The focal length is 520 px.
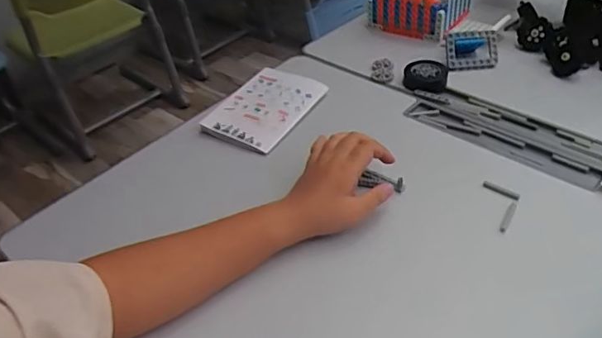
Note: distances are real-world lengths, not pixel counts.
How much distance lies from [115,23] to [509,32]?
105.5cm

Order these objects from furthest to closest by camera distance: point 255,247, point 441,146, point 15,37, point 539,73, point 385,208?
point 15,37 > point 539,73 > point 441,146 > point 385,208 > point 255,247

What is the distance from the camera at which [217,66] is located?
78.60 inches

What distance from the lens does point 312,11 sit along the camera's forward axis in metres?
1.96

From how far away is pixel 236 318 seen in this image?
0.49 metres

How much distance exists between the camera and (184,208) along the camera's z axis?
0.68 meters

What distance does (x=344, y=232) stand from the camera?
512 mm

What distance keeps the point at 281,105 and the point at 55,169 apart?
1.18 m

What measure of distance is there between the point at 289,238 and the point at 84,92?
163.6 cm

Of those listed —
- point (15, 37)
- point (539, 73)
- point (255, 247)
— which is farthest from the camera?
point (15, 37)

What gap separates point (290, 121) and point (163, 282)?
285 millimetres

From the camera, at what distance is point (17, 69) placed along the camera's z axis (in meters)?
1.63

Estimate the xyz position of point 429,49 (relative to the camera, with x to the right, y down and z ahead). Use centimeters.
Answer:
(19.0, -17.7, 76.6)

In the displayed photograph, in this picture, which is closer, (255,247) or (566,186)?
(255,247)

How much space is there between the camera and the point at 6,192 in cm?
161.8

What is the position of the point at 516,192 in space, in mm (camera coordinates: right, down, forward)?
(224, 25, 539)

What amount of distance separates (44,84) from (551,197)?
59.08 inches

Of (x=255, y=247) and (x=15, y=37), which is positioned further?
(x=15, y=37)

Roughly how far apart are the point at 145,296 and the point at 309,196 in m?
0.17

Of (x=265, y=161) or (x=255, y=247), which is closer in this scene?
(x=255, y=247)

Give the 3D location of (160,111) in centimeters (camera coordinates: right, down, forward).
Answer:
(-48.5, -19.7, 179.4)

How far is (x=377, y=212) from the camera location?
0.53m

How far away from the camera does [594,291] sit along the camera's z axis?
44.3cm
